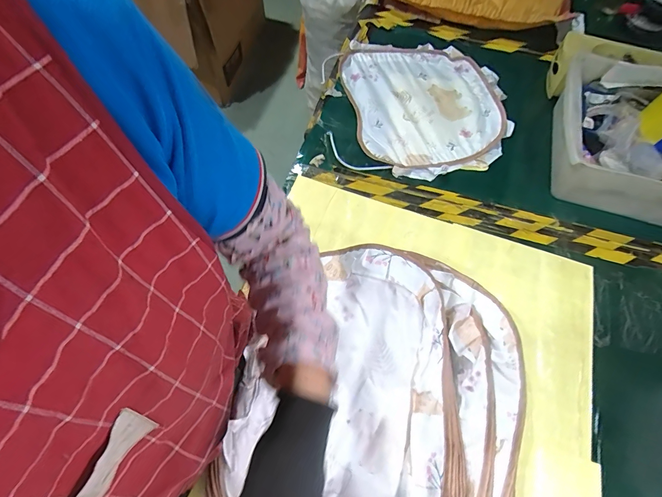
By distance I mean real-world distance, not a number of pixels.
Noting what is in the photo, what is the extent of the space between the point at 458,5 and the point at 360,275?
0.91 m

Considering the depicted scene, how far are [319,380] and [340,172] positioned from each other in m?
0.54

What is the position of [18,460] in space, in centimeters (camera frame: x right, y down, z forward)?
(-14.8, 10.1, 16.8)

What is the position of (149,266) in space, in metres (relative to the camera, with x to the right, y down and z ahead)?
(-0.115, 0.012, 0.224)

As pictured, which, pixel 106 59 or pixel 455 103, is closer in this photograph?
pixel 106 59

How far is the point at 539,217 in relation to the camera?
72.8cm

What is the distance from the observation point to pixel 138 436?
0.815ft

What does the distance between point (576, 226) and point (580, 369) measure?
0.29 metres

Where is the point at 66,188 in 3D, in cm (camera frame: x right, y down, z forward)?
(-12.7, -2.9, 17.0)

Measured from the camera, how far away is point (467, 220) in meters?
0.72

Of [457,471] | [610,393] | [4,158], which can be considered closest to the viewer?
[4,158]

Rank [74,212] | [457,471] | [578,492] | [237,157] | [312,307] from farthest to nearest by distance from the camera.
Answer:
1. [578,492]
2. [457,471]
3. [312,307]
4. [237,157]
5. [74,212]

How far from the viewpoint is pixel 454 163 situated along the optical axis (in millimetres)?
765

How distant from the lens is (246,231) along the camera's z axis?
0.34m

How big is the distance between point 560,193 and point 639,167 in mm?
132

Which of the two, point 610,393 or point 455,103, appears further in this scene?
point 455,103

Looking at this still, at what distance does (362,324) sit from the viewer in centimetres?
51.8

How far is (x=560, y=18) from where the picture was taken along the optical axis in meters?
0.92

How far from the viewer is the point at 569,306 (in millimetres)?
644

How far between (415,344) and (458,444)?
14.4 cm

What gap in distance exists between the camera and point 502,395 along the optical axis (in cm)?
53.9

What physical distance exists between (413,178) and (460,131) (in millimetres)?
210

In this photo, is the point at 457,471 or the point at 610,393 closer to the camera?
the point at 457,471
